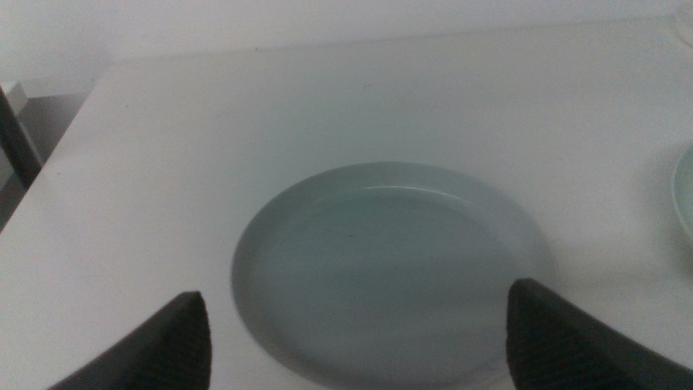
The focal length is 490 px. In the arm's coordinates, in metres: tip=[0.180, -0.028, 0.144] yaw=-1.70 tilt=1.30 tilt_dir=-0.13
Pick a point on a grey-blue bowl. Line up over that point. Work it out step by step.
Grey-blue bowl: at (391, 270)
Spot straight below the gripper: below the picture
Error right in the picture ≈ 0.025 m
Error up in the picture ≈ 0.140 m
Picture right, in the arm's axes = (cos(yaw), sin(yaw)) = (cos(-1.70), sin(-1.70)) = (-0.129, -0.992)
Picture up, in the arm's axes = (-sin(yaw), cos(yaw)) = (0.992, -0.129)
Move = error right × picture right + error up × picture up = 0.025 × (-0.129, -0.992) + 0.140 × (0.992, -0.129) = (0.136, -0.043) m
New position = tip + move = (0.180, -0.028) + (0.136, -0.043) = (0.316, -0.071) m
Distance to move = √(0.136² + (-0.043)²) = 0.143 m
Already lined up (within 0.02 m)? 0.143 ≥ 0.02, so no
